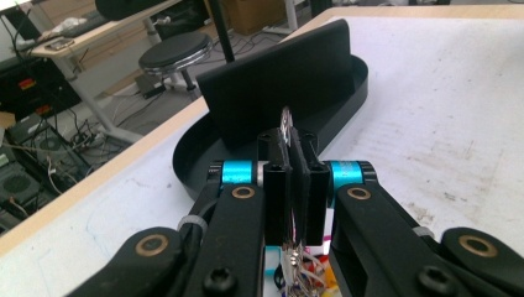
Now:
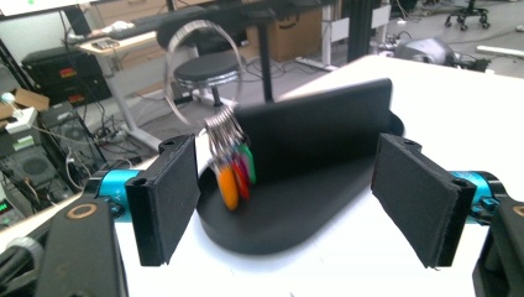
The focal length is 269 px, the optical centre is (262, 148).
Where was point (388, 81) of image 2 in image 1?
[343, 22]
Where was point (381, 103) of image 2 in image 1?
[340, 47]
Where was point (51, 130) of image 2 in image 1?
[24, 145]
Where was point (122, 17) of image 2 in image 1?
[72, 14]
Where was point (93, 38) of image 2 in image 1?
[45, 41]
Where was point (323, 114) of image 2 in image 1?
[286, 66]
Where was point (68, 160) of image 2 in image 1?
[50, 171]
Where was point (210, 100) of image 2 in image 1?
[184, 86]
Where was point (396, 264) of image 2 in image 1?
hidden
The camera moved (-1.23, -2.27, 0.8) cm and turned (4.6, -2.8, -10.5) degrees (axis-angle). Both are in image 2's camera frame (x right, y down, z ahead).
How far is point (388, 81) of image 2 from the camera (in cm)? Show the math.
Same point in image 1: (343, 22)
Lens distortion: small
Without the rotation = (343, 22) rotated by (-4.6, 2.8, 10.5) degrees = (374, 63)
Shift in y = 63 - 81 = -18 px
Pixels from centre = 63 - 148 = -85 px
Depth = (focal length * move down - pixels from centre * move ahead) / shift = (269 * (-2.27) - (-85) * 0.8) / (-18) = (-610.63 - (-68)) / (-18) = -542.63 / (-18) = 30.1 cm
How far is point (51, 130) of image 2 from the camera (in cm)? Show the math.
Same point in image 1: (24, 145)
Lens distortion: small
Without the rotation = (24, 145) rotated by (-4.6, 2.8, 10.5) degrees = (50, 126)
Shift in y = 126 - 130 = -4 px, too small to triangulate
Estimated depth: about 131.0 cm
